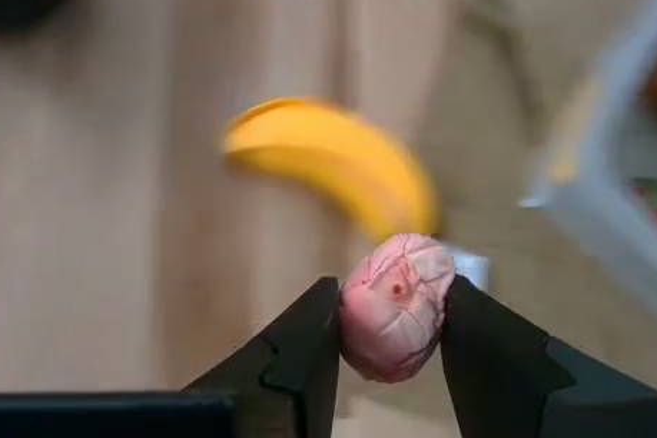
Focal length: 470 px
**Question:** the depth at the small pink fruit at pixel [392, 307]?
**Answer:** Estimated at 93 mm.

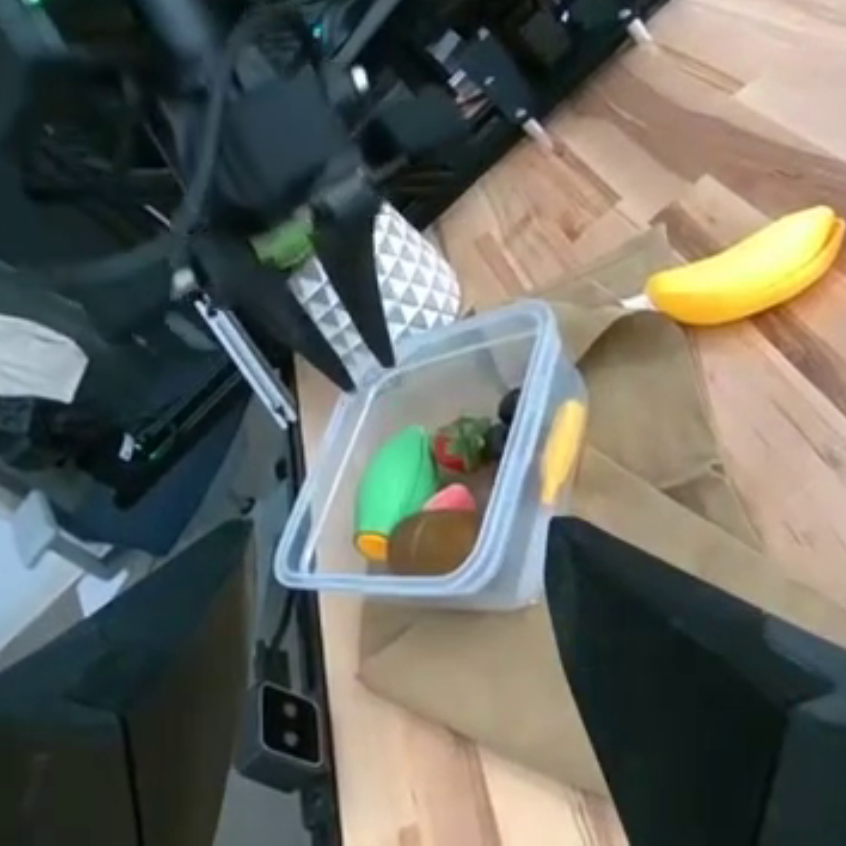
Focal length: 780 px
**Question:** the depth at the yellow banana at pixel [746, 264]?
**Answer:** Estimated at 379 mm.

